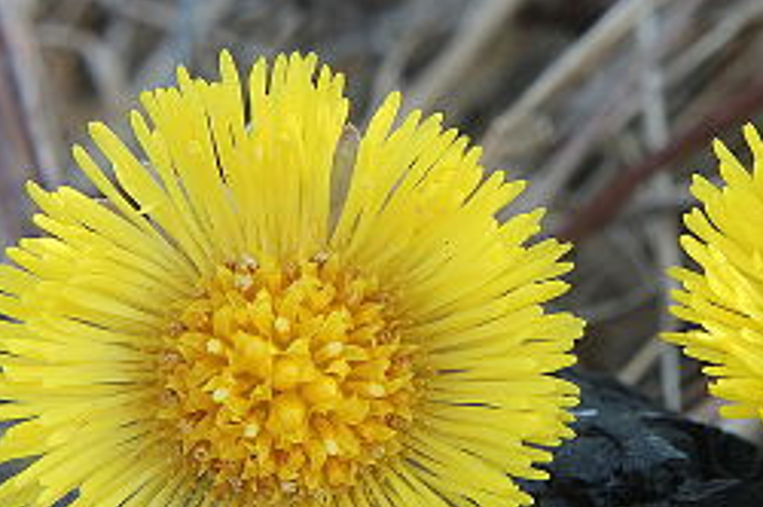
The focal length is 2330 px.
Checking: how far is pixel (395, 294) from the flower center at (285, 380) in inches? Format: JSON
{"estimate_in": 0.3}
how far the yellow flower at (276, 374) from pixel (407, 481)
[inches] Format: JSON
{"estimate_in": 0.3}
From where this photo was taken, how far away is the yellow flower at (276, 374) in inches? Format: JSON
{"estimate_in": 4.0}
